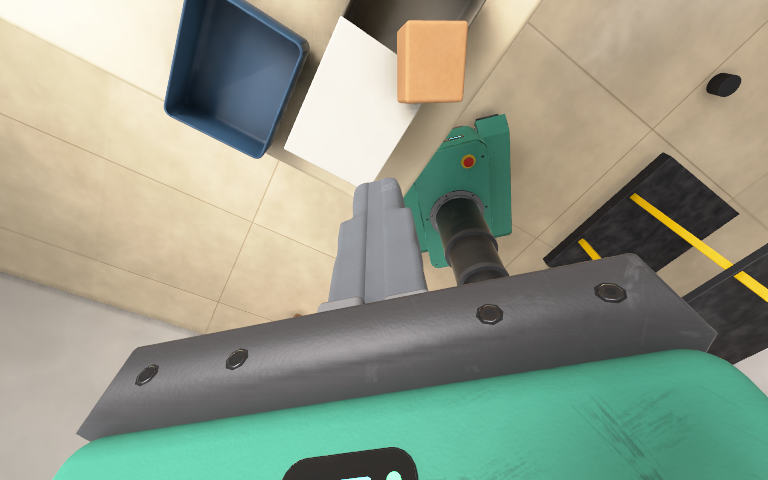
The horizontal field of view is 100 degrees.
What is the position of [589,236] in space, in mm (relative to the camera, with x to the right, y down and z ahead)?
(909, -15, 1429)

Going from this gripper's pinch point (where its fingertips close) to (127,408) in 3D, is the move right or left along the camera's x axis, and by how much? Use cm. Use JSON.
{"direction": "left", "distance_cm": 4.8}

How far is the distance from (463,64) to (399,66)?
65mm

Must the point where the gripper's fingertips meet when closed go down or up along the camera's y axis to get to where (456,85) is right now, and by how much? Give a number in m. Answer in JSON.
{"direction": "up", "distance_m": 0.133}

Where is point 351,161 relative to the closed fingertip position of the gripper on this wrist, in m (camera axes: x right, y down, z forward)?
(-0.040, -0.081, 0.263)

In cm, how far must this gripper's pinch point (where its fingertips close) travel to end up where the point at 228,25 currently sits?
36.5

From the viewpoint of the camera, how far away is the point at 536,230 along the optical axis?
1527 mm

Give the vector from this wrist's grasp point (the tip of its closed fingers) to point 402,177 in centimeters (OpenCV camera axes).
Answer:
(3.0, -7.6, 34.0)

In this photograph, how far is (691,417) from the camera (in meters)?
0.039

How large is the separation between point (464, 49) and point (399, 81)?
0.230 feet

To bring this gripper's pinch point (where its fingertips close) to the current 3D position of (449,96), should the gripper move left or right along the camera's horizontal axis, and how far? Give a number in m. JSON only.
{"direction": "right", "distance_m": 0.067}

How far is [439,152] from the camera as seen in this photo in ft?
3.445

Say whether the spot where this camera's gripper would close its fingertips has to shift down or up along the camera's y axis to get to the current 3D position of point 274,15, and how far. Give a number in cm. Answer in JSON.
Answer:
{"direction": "up", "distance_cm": 23.9}

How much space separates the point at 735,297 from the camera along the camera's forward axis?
984 millimetres

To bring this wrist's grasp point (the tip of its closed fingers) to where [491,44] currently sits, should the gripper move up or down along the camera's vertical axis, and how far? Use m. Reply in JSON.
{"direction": "up", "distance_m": 0.217}

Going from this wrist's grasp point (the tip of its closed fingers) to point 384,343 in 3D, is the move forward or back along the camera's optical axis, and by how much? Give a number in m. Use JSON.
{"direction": "back", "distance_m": 0.092}

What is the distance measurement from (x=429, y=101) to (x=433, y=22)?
2.61 inches

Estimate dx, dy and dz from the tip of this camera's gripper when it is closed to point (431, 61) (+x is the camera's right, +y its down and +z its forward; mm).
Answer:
(47, -151, 156)

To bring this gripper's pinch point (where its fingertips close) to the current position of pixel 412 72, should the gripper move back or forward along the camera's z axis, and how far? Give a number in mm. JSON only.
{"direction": "forward", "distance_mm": 157}

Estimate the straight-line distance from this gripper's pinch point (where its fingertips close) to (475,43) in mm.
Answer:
342
